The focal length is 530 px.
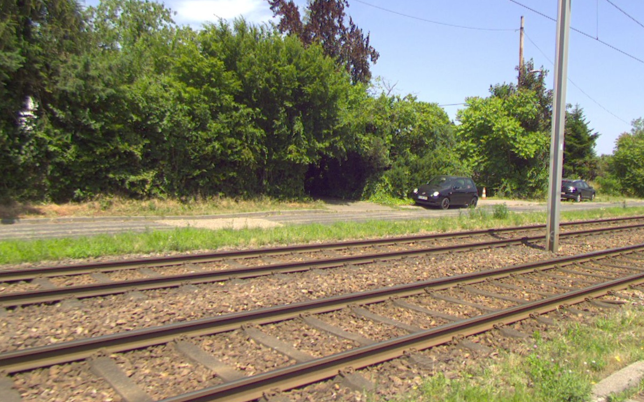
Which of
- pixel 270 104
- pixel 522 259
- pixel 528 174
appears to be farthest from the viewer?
pixel 528 174

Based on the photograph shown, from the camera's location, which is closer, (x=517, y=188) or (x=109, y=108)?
(x=109, y=108)

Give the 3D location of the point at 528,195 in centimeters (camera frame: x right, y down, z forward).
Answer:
(1285, -35, 3309)

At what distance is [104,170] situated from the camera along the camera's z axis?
1662cm

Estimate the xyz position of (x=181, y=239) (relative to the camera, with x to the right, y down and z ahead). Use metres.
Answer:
(-2.65, 0.70, 10.16)

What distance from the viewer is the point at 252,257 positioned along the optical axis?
9469mm

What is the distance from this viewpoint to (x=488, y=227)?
1558cm

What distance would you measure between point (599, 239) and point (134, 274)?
11.1 m

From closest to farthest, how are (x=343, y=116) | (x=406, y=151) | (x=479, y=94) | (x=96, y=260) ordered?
1. (x=96, y=260)
2. (x=343, y=116)
3. (x=406, y=151)
4. (x=479, y=94)

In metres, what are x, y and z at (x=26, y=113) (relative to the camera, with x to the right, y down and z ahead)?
(-9.08, -2.60, 16.46)

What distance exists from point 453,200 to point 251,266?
59.3 feet

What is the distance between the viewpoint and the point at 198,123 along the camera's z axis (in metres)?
18.3

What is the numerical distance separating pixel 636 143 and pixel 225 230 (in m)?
44.8

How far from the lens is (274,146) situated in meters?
20.7

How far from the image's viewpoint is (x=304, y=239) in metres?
11.5

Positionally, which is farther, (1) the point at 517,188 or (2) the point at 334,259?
(1) the point at 517,188

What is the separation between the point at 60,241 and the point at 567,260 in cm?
900

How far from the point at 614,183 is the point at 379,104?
1243 inches

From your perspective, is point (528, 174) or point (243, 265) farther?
point (528, 174)

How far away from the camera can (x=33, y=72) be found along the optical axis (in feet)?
51.8

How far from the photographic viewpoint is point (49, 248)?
853cm

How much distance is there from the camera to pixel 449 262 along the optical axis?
9.23m

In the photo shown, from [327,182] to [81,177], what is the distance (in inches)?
576
